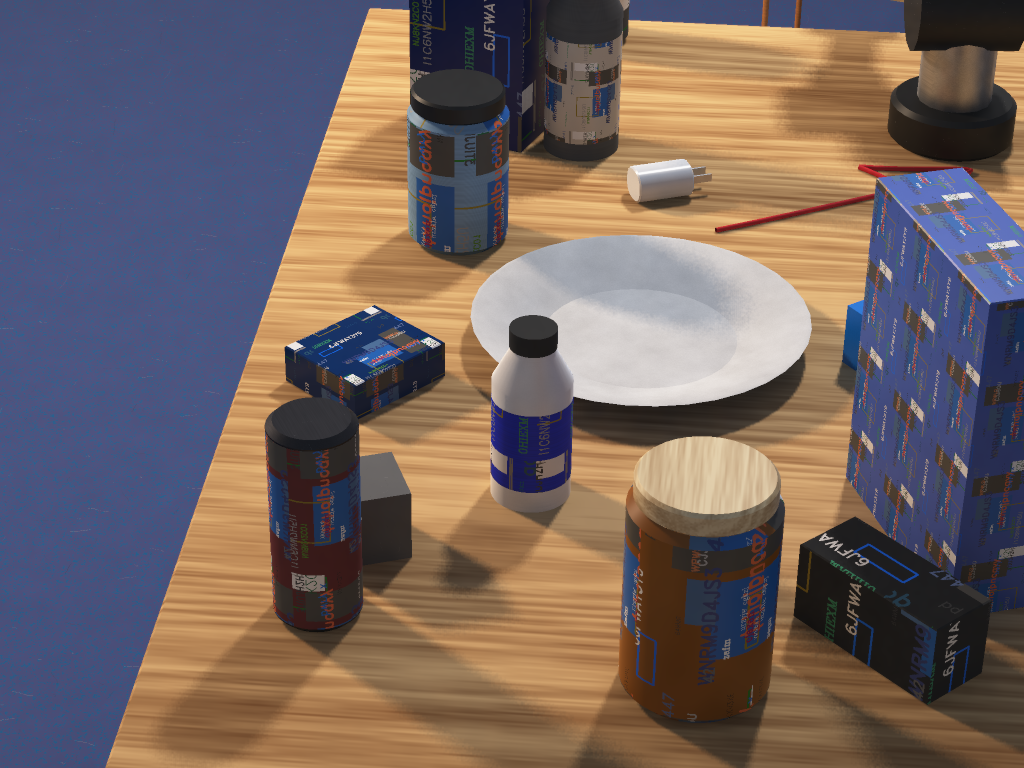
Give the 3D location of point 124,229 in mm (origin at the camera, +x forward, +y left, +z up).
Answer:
(3446, 550, 219)

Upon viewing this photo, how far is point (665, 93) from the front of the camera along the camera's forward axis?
206.1 cm

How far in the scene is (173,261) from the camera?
336.8 centimetres

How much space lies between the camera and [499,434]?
150.9cm

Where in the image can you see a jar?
[700,579]

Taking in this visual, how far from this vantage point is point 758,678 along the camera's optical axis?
1350mm

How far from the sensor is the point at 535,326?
148.7cm

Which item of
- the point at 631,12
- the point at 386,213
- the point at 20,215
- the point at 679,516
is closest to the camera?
the point at 679,516

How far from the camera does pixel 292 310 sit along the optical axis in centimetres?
174.0

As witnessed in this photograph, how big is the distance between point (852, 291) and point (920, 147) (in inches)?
9.25

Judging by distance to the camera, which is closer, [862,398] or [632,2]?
[862,398]

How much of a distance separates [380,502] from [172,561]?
1.353 m

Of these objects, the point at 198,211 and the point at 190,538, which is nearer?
the point at 190,538

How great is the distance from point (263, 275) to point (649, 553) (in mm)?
2090

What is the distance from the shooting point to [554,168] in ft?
6.357

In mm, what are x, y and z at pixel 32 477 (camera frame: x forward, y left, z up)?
(2909, 574, -112)

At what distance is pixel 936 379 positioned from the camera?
4.615 ft

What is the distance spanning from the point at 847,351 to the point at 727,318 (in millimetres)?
96
